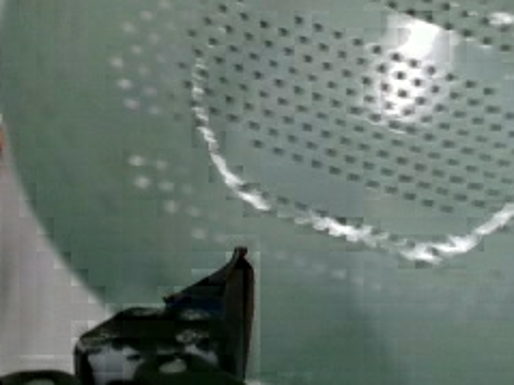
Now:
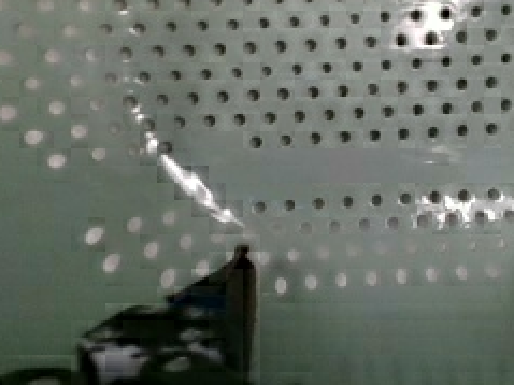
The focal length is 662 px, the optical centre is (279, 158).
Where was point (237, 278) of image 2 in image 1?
on the gripper
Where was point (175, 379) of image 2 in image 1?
on the gripper
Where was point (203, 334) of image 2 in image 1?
on the gripper
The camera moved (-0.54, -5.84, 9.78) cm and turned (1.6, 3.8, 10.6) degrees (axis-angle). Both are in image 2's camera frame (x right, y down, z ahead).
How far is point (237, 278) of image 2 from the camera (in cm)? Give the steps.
Match in image 1: it moves with the camera, so can't triangulate
Depth by eye: about 14.2 cm
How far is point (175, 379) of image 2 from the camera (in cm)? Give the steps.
Match in image 1: it moves with the camera, so can't triangulate
Depth by eye: about 9.9 cm
